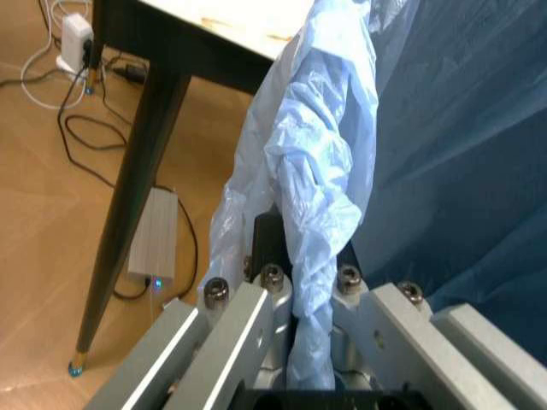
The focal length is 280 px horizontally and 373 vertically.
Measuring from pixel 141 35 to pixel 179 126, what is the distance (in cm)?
105.8

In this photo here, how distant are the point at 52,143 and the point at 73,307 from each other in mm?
426

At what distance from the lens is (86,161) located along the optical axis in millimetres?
921

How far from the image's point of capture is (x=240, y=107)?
151.4 centimetres

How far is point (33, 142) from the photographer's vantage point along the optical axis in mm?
856

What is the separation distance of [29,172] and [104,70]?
1.525 ft

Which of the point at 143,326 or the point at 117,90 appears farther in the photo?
the point at 117,90

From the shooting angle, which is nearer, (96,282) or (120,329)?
(96,282)

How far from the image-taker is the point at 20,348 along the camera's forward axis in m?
0.64

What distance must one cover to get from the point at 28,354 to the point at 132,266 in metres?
0.26

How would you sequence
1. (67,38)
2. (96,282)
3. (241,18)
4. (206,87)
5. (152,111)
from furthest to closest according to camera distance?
(206,87), (67,38), (96,282), (152,111), (241,18)

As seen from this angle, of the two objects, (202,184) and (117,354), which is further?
(202,184)

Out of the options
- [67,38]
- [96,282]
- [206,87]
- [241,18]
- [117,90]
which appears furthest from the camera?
[206,87]

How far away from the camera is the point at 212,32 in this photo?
21.7cm

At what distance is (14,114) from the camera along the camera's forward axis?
34.01 inches

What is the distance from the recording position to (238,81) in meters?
0.27

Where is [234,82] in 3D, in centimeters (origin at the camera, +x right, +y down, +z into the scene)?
(-3.6, -9.1, 26.7)

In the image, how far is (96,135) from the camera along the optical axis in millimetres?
980

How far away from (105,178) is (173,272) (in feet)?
1.14

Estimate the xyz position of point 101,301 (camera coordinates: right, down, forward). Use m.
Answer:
(-0.328, 0.134, 0.527)

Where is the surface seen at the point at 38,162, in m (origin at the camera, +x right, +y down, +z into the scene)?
(-0.717, -0.106, 0.840)

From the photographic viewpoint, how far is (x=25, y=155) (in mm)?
830

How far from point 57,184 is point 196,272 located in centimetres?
46.9
